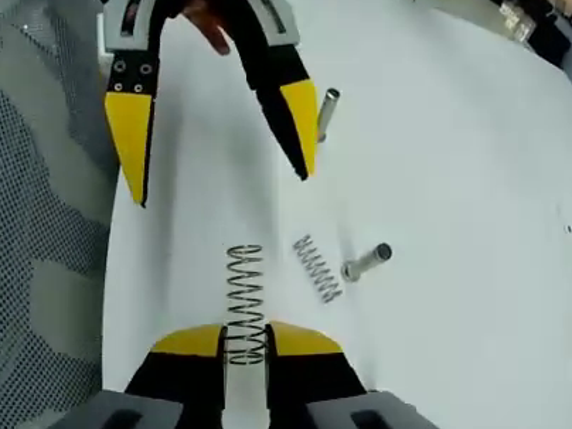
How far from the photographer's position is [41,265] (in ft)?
0.566

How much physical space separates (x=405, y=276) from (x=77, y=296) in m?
0.275

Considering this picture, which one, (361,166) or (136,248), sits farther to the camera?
(361,166)

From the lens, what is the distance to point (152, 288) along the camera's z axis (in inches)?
7.77

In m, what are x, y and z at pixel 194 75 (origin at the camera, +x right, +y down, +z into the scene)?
(-0.094, -0.148, 0.284)

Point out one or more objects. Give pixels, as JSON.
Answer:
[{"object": "spring", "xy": [245, 292]}]

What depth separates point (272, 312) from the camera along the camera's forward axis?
20.6 centimetres

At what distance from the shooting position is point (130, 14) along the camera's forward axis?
0.102m

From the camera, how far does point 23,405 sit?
12.1 cm

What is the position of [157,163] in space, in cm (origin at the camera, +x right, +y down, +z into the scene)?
(-10.9, -4.3, 23.7)

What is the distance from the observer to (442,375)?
8.02 inches

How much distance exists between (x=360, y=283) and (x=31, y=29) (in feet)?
1.117

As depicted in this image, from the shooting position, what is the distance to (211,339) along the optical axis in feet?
0.321

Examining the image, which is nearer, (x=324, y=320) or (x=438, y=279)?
(x=324, y=320)

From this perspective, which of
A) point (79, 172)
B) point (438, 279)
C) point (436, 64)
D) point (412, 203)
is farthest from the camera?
point (436, 64)

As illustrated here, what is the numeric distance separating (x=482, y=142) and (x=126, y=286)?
419 millimetres

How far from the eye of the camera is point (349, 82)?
1.031 ft

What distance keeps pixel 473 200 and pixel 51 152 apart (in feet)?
1.330
